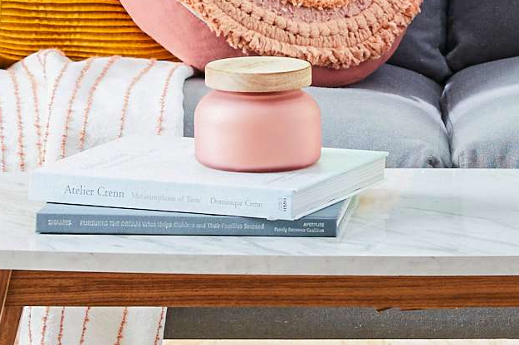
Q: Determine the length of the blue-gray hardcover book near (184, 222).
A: 0.3 m
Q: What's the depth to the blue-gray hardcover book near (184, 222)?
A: 1.5 m
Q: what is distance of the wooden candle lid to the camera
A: 1.6 m
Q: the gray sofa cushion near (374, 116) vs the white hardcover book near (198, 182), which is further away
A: The gray sofa cushion
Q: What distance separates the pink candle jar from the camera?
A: 1.6 m
